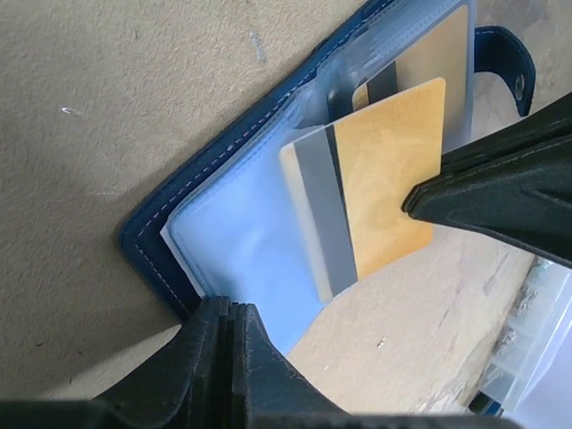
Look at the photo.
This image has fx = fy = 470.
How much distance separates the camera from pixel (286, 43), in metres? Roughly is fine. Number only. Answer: 0.13
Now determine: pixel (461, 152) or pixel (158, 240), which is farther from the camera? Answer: pixel (461, 152)
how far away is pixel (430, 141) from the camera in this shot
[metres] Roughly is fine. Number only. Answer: 0.16
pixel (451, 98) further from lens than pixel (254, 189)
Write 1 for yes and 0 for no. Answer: 1
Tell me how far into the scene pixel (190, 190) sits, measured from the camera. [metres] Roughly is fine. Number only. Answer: 0.12
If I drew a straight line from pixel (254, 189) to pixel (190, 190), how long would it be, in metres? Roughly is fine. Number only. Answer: 0.02
